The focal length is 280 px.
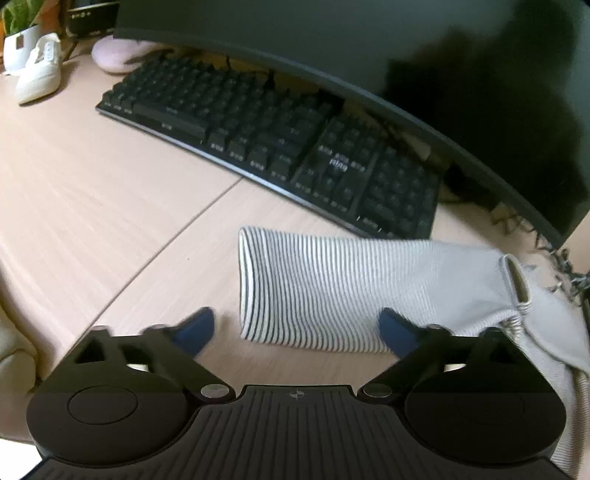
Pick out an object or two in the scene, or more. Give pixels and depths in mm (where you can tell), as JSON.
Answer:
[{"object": "white shoe", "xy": [39, 68]}, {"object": "black keyboard", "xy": [272, 140], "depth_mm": 259}, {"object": "black-and-white striped sleeve", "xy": [306, 288], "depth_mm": 204}, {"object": "dark monitor", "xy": [368, 55], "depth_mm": 215}, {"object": "pale wooden desk", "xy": [92, 192], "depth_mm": 205}]

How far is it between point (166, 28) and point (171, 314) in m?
0.351

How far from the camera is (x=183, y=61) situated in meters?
0.289

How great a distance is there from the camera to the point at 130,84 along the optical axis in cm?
27.0

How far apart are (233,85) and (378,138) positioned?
18.2 cm

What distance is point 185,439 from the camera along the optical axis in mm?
42

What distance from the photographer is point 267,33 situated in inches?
9.02

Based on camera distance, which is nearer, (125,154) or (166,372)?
(166,372)

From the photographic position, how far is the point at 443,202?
1.224ft

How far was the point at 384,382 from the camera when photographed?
66 mm

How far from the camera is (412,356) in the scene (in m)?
0.078

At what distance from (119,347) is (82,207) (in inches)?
7.51

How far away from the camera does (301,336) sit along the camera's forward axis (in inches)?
7.25

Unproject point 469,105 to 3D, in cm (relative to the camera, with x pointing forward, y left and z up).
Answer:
(20.6, -17.1, 14.0)

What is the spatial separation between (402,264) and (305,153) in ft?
0.468

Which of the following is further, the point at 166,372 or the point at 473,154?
the point at 473,154

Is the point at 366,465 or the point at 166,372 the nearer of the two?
the point at 366,465

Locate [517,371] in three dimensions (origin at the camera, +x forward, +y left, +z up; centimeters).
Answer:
(5.4, -6.4, -3.6)
